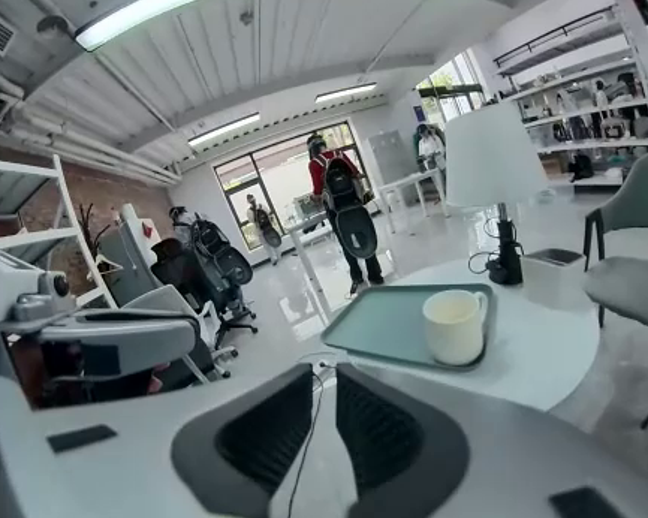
**Question:** Say the depth of the surface at (x=389, y=163). Reply in plain English.
**Answer:** Roughly 4.69 meters.

**Question:** Relative to the camera, is the surface at (x=413, y=352) farther off than the surface at (x=178, y=105)? Reply YES or NO.
**Answer:** NO

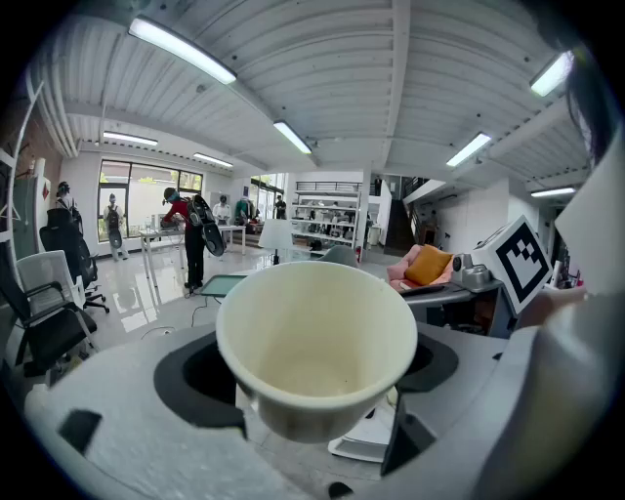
**Question:** Say the depth of the surface at (x=283, y=156). Reply in plain English.
**Answer:** Roughly 3.72 meters.

**Question:** Relative to the camera, is the surface at (x=383, y=197) farther off than the surface at (x=355, y=221)? Reply YES or NO.
**Answer:** YES

